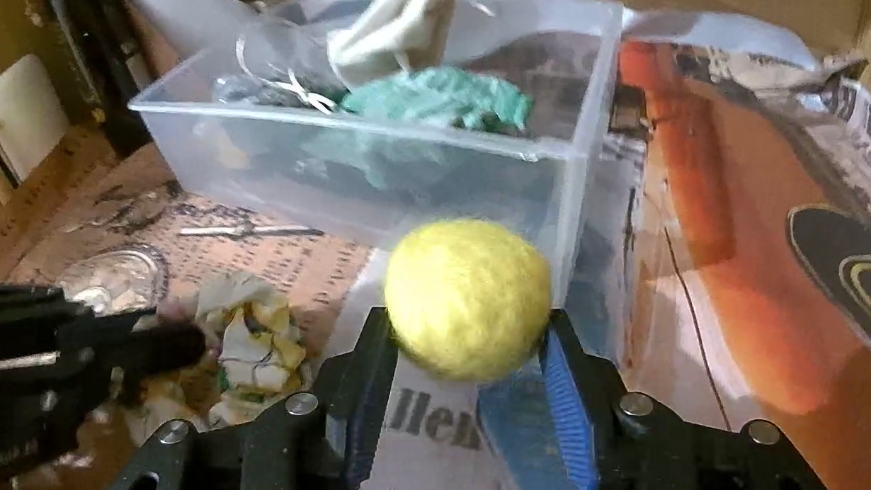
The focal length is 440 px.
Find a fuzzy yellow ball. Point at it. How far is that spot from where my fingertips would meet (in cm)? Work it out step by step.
Where the fingertips would meet: at (470, 336), depth ≈ 12.9 cm
Fuzzy yellow ball: at (467, 299), depth ≈ 9.5 cm
Forward = object depth - fingertip depth = 9.5 - 12.9 = -3.4 cm
Right of the fingertips ≈ -0.1 cm
Down from the fingertips ≈ -1.8 cm
Straight-line distance = sqrt(forward^2 + right^2 + down^2) = sqrt((-3.4)^2 + (-0.1)^2 + (-1.8)^2) = 3.8 cm
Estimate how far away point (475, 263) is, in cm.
10.0
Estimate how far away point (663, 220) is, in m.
0.198
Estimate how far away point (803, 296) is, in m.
0.151
